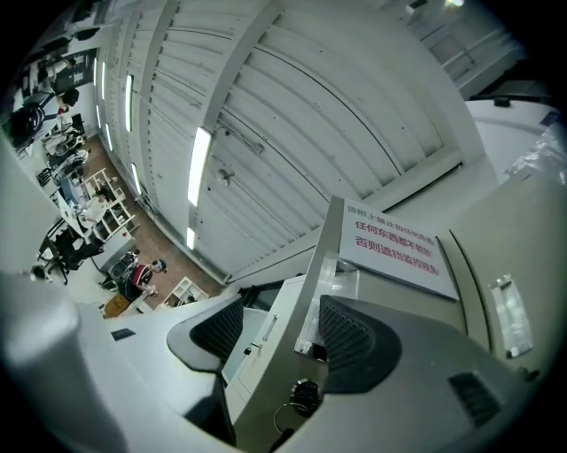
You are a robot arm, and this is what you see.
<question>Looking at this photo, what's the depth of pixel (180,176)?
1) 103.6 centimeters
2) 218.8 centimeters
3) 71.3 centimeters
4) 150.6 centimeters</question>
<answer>2</answer>
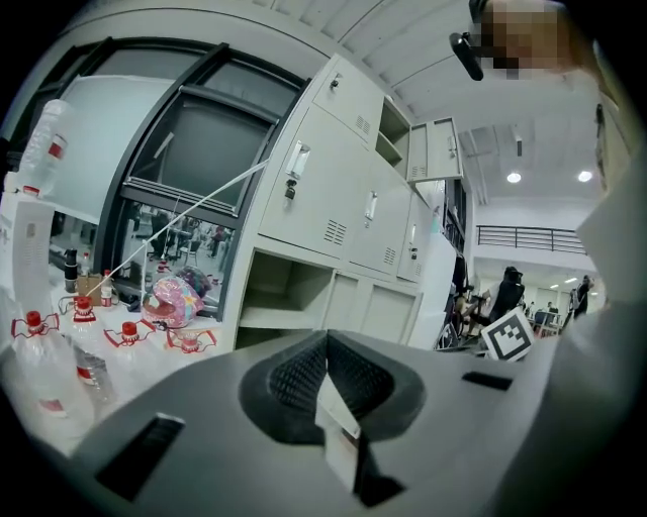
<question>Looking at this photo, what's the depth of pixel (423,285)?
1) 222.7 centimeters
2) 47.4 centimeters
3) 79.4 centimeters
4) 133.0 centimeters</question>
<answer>3</answer>
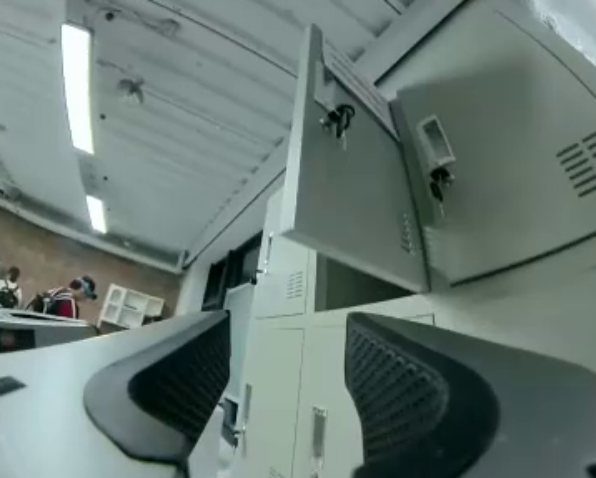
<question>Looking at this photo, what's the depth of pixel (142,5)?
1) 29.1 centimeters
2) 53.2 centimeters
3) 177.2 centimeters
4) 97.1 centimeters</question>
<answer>4</answer>
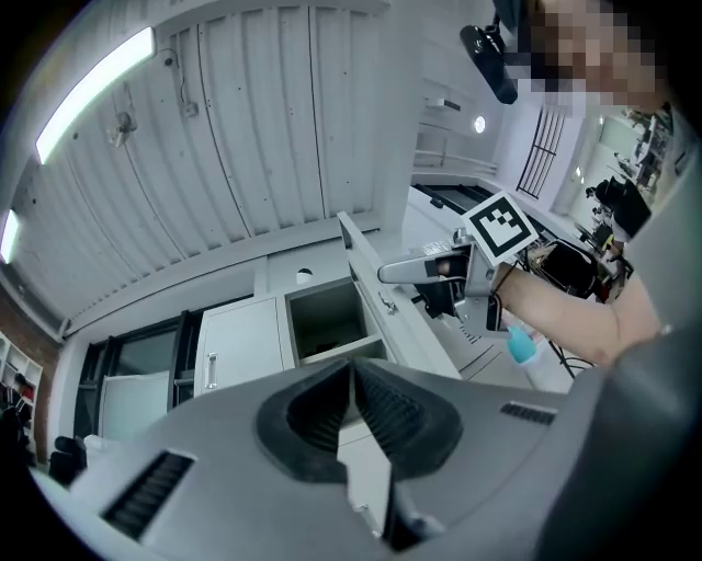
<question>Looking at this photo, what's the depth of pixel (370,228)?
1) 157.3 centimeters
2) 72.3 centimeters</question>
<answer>1</answer>
